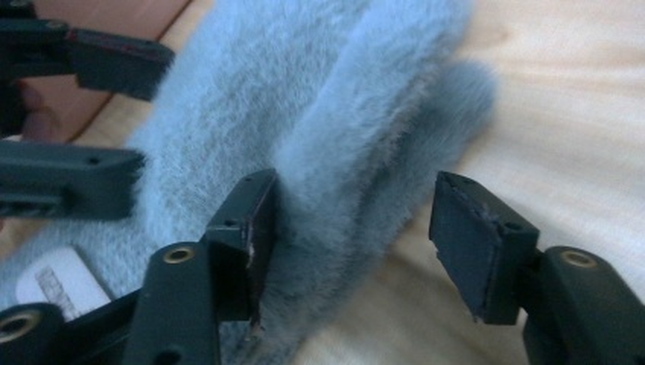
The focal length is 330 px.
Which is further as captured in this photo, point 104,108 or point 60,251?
point 104,108

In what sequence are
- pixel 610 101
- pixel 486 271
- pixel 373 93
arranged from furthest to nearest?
1. pixel 610 101
2. pixel 373 93
3. pixel 486 271

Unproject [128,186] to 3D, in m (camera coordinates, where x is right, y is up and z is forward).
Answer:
(-0.059, -0.001, 0.101)

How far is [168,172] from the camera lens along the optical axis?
0.108 metres

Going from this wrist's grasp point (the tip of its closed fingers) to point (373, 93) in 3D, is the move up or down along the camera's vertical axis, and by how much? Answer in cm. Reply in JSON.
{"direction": "up", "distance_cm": 3.3}

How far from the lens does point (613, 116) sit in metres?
0.117

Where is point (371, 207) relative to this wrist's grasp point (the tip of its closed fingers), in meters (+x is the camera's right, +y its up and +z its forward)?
(0.009, -0.003, 0.008)

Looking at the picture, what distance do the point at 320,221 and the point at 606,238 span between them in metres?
0.090

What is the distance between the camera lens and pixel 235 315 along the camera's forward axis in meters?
0.072

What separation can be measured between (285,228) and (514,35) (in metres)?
0.130

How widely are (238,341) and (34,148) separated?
7.5 centimetres

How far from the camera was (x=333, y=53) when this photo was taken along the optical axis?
0.393 ft

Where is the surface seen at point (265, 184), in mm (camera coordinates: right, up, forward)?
(-15, -1, 88)

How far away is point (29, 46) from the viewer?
0.127 metres

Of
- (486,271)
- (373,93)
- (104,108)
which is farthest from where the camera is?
(104,108)

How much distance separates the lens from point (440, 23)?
0.290 feet

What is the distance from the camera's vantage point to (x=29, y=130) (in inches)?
5.56

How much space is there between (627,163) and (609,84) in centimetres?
3.3

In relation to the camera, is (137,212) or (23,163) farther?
(137,212)

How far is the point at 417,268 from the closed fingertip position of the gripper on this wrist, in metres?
0.035

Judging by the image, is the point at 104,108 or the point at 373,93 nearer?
the point at 373,93

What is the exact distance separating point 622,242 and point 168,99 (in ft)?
0.525

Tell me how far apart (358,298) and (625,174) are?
0.099m

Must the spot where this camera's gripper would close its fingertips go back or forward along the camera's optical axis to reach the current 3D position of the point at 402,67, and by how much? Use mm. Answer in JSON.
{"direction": "back", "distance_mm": 23}

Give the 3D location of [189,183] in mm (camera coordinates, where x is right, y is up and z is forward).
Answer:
(-44, 0, 111)

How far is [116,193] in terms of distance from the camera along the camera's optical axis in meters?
0.096

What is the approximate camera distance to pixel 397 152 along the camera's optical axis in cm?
10.6
